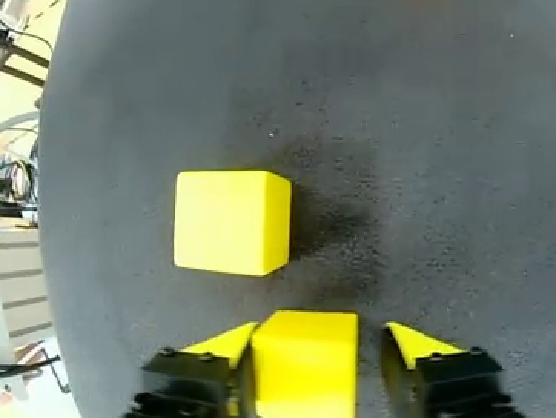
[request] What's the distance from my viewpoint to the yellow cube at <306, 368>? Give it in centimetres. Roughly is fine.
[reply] 8 cm
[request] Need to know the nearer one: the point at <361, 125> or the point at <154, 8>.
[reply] The point at <361, 125>
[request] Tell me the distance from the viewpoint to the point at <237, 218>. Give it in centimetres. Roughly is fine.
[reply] 9 cm
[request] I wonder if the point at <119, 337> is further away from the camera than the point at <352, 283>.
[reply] Yes
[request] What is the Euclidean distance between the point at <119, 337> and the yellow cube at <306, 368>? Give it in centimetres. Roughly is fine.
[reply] 11 cm
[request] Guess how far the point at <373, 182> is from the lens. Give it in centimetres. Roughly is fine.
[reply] 11 cm
